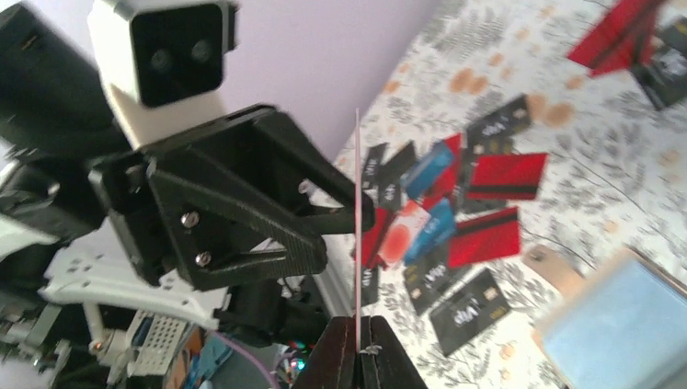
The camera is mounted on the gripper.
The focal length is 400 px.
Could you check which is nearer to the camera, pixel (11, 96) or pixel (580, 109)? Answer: Pixel (11, 96).
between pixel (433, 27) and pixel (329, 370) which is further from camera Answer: Pixel (433, 27).
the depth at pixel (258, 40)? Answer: 67.6 cm.
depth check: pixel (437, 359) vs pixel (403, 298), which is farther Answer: Pixel (403, 298).
